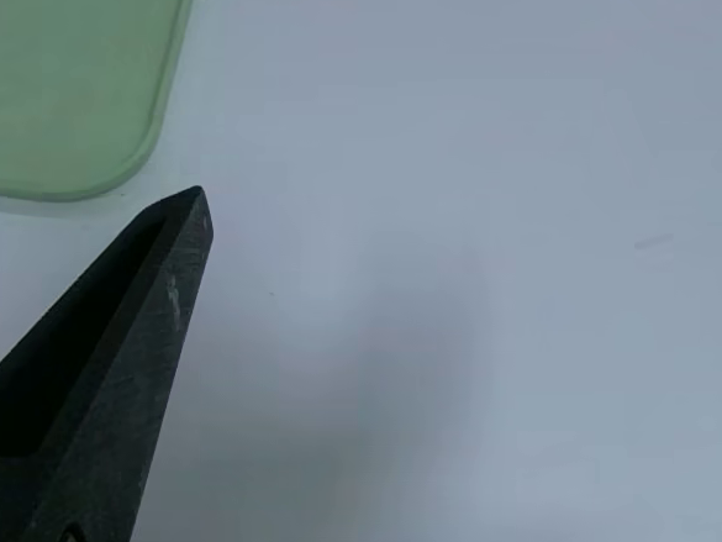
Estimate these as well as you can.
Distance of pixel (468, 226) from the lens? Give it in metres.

0.312

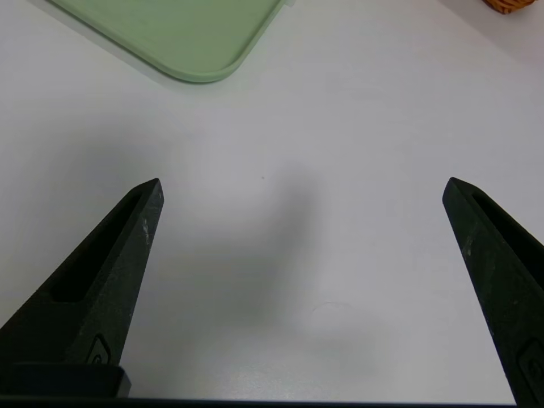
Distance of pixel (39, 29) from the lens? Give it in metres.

0.199

